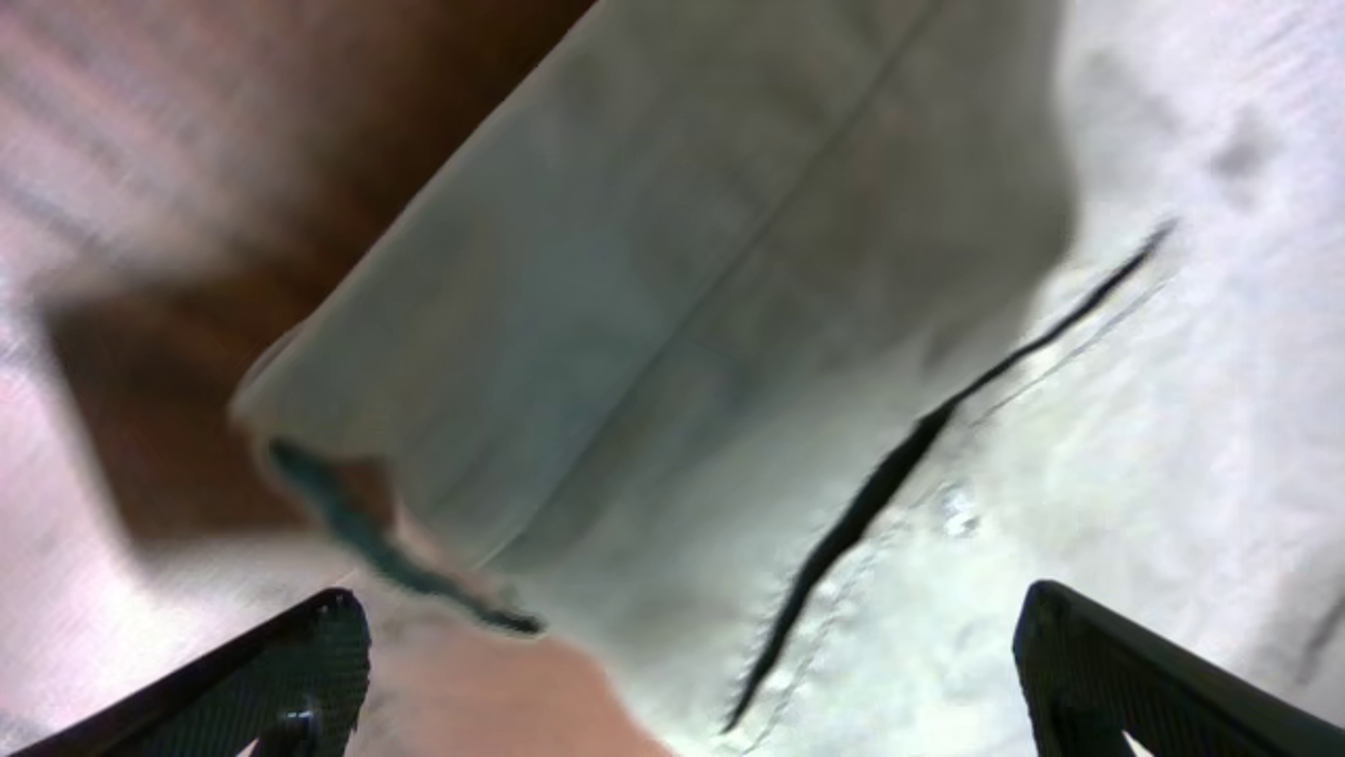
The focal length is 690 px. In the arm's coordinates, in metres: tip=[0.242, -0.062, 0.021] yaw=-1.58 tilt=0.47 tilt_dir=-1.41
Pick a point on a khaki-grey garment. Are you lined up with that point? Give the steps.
Khaki-grey garment: at (791, 198)
Where the gripper would land: (591, 506)
Gap right in the picture ~ 0.041 m
Gap up in the picture ~ 0.052 m
Picture right, in the arm's axes = (cos(yaw), sin(yaw)) = (cos(-1.58), sin(-1.58)) = (-0.009, -1.000)
Picture up, in the arm's axes = (-sin(yaw), cos(yaw)) = (1.000, -0.009)
Move = gap right * picture right + gap up * picture up = 0.041 * (-0.009, -1.000) + 0.052 * (1.000, -0.009) = (0.052, -0.041) m
Target = tip + move = (0.242, -0.062) + (0.052, -0.041) = (0.294, -0.103) m
Length of the move = sqrt(0.052**2 + (-0.041)**2) = 0.066 m
Lined up (within 0.02 m)? 0.066 >= 0.02, so no
